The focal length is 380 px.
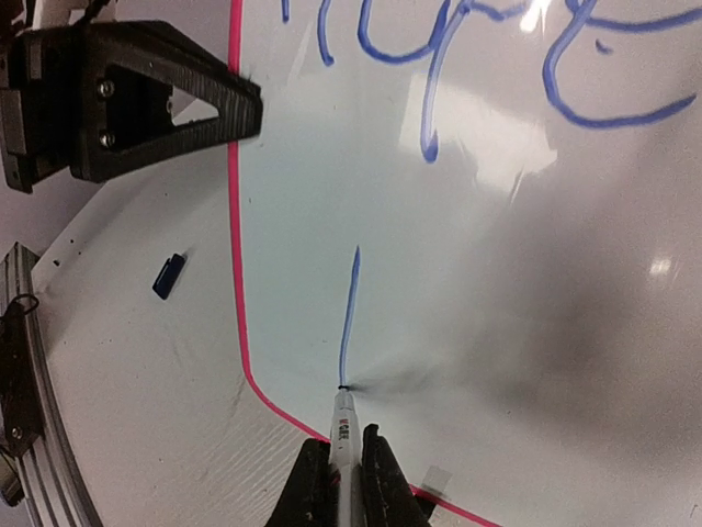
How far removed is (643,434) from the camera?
91mm

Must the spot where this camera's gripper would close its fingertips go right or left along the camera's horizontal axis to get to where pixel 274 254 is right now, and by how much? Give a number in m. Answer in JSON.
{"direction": "left", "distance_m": 0.030}

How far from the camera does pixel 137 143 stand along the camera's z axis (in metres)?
0.131

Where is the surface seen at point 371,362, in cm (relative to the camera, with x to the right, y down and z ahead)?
(1.1, 3.9, 14.6)

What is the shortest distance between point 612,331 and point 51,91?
207 millimetres

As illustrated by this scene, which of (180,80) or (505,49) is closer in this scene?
(505,49)

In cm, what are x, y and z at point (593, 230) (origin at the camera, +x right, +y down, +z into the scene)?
(6.4, -0.9, 8.2)

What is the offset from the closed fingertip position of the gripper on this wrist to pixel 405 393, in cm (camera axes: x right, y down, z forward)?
(2.2, 0.0, 4.9)

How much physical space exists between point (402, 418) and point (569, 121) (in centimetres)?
12.9

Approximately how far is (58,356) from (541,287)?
44.3 cm

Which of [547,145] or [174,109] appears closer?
[547,145]

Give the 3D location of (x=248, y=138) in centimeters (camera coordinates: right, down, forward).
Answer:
(-3.6, -4.7, 13.3)

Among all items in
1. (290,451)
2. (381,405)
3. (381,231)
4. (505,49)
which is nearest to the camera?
(505,49)

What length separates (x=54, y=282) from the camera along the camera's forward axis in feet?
1.253

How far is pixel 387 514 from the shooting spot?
0.062 metres

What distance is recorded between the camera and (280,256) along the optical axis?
0.149 meters

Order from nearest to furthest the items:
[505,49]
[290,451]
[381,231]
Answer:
[505,49] < [381,231] < [290,451]

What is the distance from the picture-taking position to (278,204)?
138 mm

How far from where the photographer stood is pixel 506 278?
101 mm

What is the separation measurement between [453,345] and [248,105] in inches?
4.24

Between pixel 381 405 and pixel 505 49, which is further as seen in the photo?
pixel 381 405

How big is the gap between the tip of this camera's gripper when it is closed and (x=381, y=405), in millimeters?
62

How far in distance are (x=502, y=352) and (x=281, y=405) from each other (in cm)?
13.5

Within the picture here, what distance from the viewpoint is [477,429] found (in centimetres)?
13.0

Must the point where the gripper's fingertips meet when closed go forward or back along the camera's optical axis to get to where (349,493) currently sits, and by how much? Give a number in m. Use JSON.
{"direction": "back", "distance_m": 0.023}

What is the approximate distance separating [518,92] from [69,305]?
0.456 metres

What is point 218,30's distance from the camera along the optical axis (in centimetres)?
42.1
